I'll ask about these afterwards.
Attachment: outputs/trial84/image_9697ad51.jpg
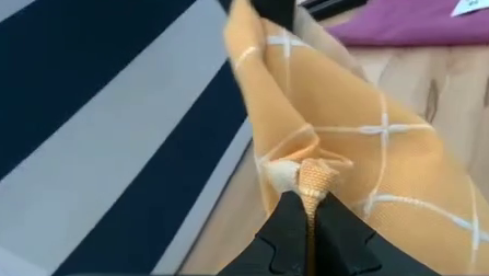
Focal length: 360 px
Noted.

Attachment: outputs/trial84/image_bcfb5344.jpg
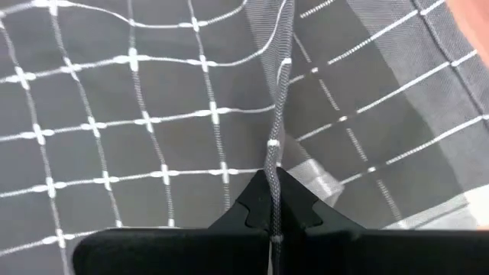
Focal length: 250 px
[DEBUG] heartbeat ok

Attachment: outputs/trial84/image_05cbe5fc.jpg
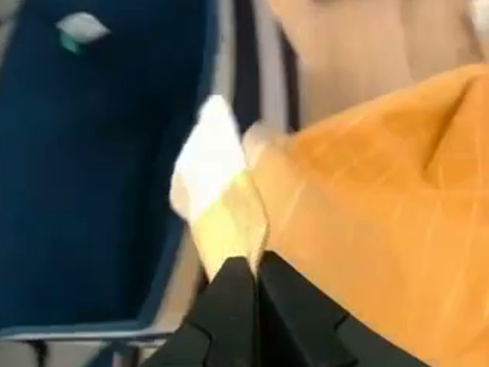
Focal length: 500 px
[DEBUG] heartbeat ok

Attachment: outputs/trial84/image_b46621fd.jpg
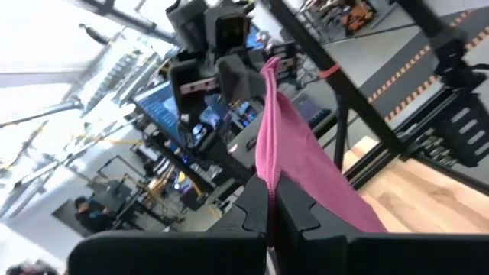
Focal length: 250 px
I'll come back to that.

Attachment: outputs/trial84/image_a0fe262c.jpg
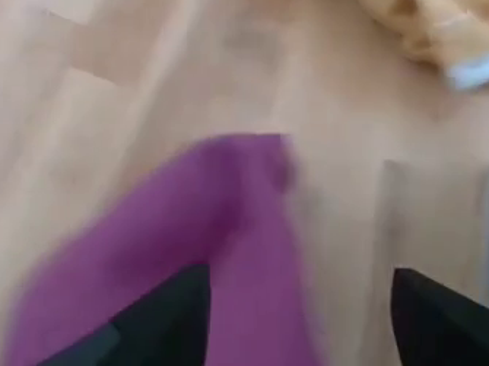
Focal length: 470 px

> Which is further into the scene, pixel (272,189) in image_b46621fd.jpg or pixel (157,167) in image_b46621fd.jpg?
pixel (157,167) in image_b46621fd.jpg
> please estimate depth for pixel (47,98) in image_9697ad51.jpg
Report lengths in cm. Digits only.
23.4
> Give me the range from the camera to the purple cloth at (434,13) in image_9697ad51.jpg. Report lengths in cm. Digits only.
35.5
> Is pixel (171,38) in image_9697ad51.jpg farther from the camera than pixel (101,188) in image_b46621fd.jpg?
no
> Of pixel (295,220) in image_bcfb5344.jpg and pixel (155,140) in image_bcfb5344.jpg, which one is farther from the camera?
pixel (155,140) in image_bcfb5344.jpg
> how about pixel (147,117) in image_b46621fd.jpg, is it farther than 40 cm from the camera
yes
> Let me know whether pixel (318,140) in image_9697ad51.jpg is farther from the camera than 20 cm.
no
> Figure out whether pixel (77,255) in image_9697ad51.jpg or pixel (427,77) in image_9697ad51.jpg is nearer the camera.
pixel (77,255) in image_9697ad51.jpg
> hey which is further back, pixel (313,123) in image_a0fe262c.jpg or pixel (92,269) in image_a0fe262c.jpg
pixel (313,123) in image_a0fe262c.jpg
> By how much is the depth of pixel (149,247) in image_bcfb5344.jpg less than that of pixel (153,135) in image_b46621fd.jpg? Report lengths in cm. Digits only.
108.2
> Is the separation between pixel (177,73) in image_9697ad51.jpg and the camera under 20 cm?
no
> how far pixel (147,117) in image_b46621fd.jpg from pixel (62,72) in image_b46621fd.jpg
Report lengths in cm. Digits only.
368.9
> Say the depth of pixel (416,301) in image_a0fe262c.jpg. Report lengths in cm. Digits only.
8.8
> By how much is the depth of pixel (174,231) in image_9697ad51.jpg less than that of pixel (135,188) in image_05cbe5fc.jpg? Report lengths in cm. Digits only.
31.0
